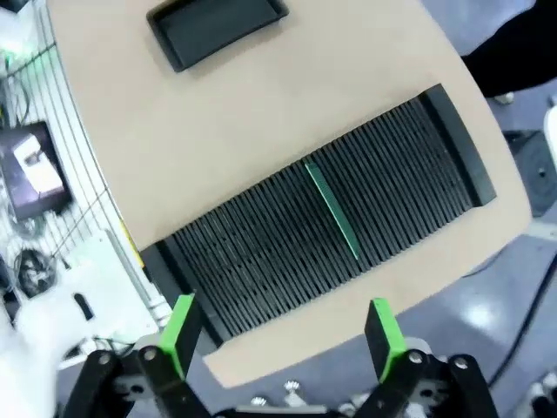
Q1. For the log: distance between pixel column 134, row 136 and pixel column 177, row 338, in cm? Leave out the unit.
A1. 41.5

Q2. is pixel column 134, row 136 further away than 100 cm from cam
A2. No

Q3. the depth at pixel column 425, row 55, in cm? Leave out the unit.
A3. 39.9

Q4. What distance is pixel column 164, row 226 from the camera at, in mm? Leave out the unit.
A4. 447

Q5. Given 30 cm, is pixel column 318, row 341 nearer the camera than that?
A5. No

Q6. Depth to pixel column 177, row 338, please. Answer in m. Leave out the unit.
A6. 0.112

